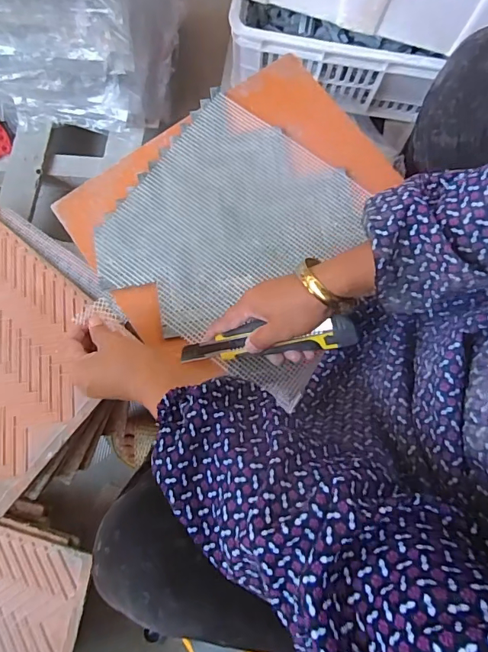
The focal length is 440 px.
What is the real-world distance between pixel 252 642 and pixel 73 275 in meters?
0.48

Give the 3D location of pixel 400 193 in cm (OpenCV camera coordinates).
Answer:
(11.5, -10.0, 33.4)

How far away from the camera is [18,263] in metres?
0.60

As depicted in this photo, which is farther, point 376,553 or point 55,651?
point 55,651

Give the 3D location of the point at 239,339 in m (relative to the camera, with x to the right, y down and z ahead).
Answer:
(-0.007, 0.011, 0.445)

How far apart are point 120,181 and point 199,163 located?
0.09 m

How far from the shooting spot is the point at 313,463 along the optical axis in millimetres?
313

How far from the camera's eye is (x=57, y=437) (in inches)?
22.18

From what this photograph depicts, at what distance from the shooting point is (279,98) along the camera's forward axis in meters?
0.52

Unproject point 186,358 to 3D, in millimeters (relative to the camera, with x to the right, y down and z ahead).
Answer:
(-62, 32, 467)

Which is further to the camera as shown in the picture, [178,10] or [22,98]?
[178,10]

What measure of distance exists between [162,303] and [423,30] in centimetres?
49.1

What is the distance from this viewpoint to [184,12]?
0.79 meters

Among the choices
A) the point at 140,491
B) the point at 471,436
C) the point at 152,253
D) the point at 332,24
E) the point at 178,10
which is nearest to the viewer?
the point at 471,436

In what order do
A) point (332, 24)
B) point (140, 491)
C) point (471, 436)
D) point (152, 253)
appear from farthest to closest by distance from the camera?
point (332, 24)
point (152, 253)
point (140, 491)
point (471, 436)

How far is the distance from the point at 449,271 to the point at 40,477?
521mm

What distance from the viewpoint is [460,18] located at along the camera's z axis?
1.760 feet

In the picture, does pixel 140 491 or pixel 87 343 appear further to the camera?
pixel 87 343

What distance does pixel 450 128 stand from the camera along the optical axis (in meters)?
0.45

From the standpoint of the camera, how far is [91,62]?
1.906ft

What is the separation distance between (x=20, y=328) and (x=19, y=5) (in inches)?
15.69

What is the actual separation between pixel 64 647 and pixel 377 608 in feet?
1.52

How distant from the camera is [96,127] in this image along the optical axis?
716 millimetres
